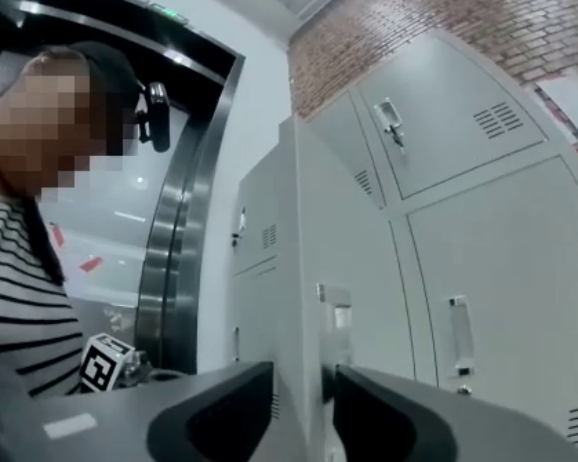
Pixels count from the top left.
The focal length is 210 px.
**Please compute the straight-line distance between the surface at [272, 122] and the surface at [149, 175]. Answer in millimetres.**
about 900 millimetres

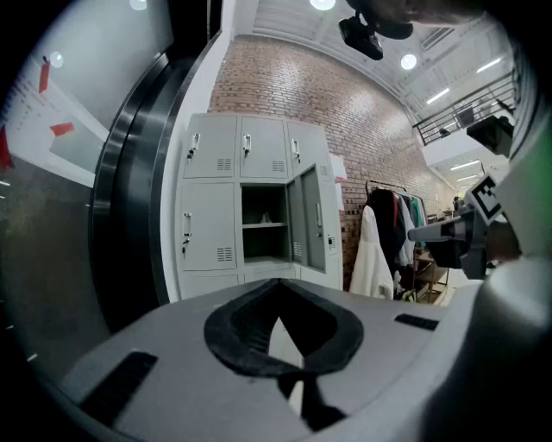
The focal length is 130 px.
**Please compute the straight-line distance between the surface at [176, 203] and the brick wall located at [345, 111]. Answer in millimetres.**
about 2467 millimetres

